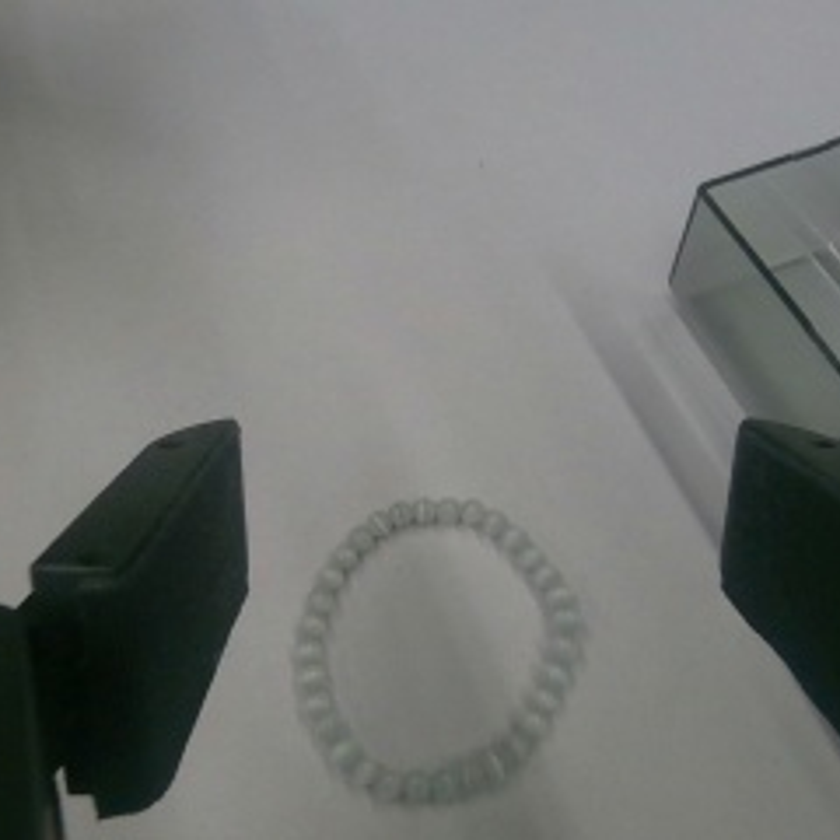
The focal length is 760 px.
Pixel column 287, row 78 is 0.0 inches above the table.
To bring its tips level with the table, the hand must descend 2.9 inches.
